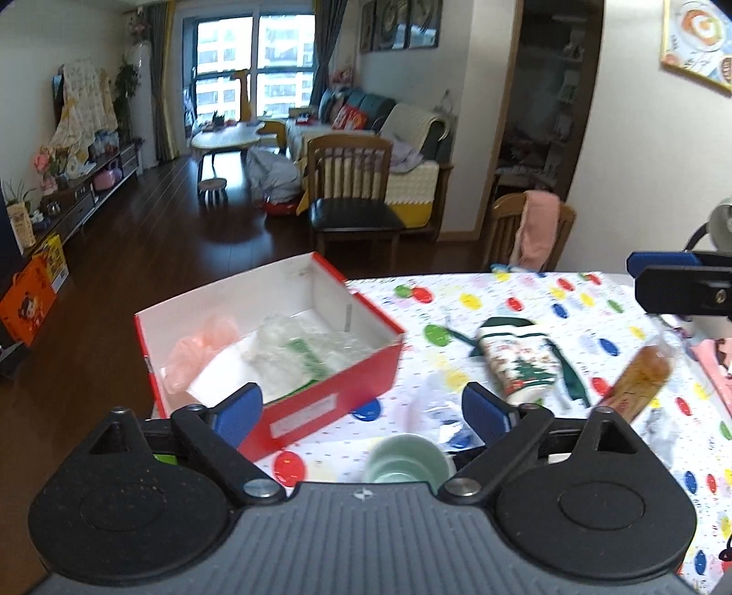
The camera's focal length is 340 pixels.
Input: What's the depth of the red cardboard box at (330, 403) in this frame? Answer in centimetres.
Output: 36.2
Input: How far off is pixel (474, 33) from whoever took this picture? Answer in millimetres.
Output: 1452
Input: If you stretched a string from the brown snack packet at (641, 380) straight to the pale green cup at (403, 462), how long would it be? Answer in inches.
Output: 12.5
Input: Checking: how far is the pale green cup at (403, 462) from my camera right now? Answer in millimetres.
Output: 338
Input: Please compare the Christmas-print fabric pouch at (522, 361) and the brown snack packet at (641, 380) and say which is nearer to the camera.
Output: brown snack packet
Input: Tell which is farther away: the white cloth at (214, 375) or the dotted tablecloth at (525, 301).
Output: dotted tablecloth
